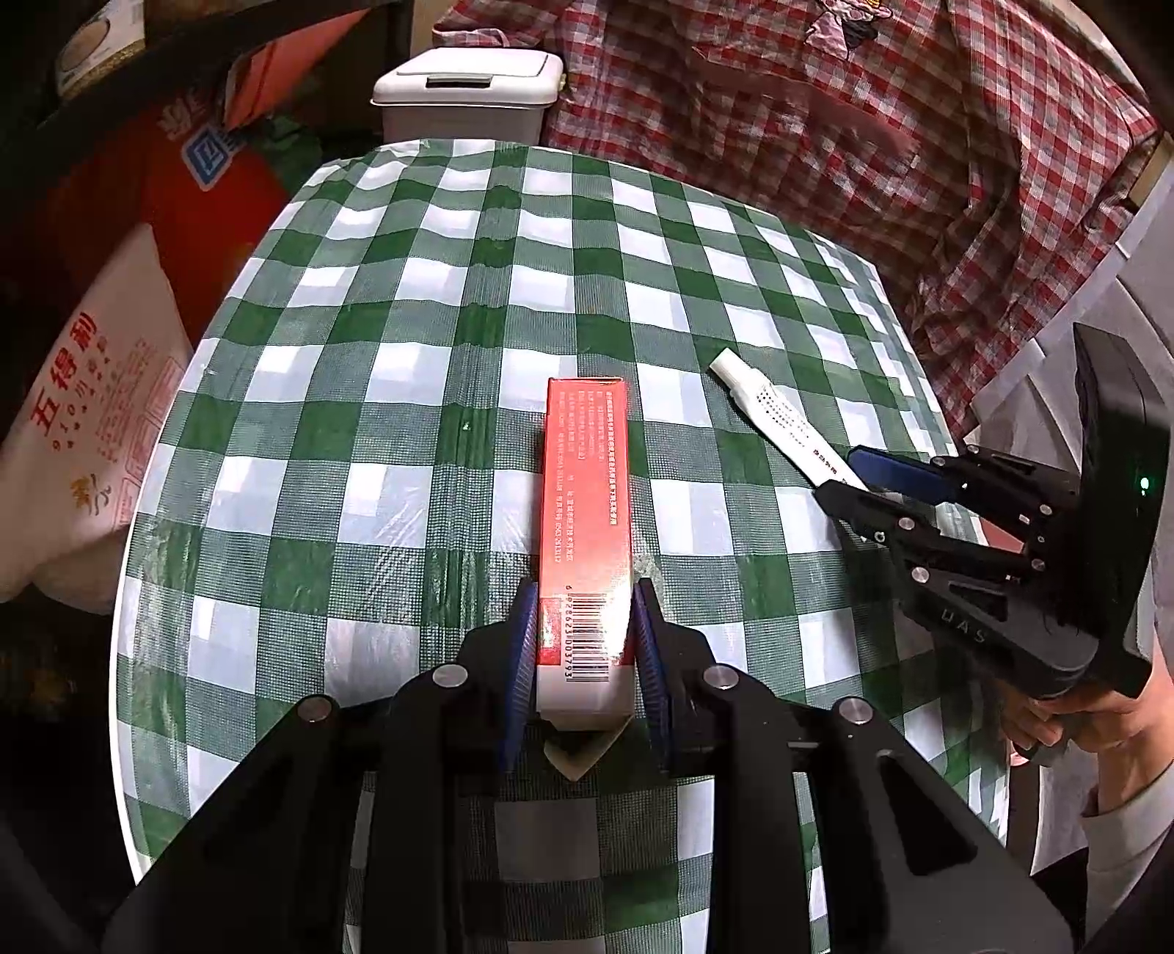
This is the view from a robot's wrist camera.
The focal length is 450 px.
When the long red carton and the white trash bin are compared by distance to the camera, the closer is the long red carton.
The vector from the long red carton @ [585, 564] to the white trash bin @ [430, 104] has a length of 458 millimetres.
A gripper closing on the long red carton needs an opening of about 25 millimetres.
